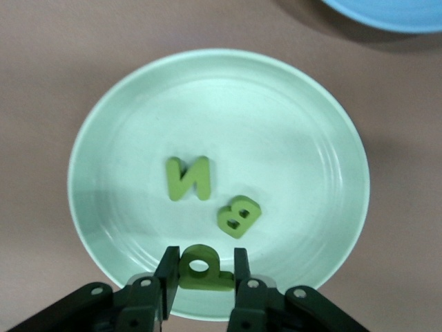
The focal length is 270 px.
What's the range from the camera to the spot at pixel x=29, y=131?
It's roughly 18.6 centimeters from the lens.
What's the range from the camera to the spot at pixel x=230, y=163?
It's roughly 18.8 centimeters from the lens.
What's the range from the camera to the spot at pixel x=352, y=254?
It's roughly 21.9 centimeters from the lens.
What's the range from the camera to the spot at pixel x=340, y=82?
It's roughly 17.3 centimeters from the lens.
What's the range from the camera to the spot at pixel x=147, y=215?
It's roughly 20.2 centimeters from the lens.
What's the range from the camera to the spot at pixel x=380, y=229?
It's roughly 21.1 centimeters from the lens.
